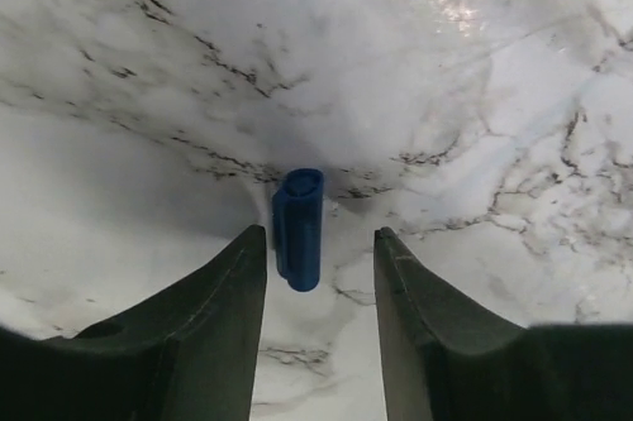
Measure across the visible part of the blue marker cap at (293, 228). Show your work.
Physical span ≈ 1.4 cm
Edges: (274, 228), (320, 230)
Apparent span = √((320 - 274)² + (230 - 228)²) = 46 px
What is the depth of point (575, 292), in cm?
22.1
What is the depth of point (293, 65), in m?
0.12
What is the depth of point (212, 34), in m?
0.11
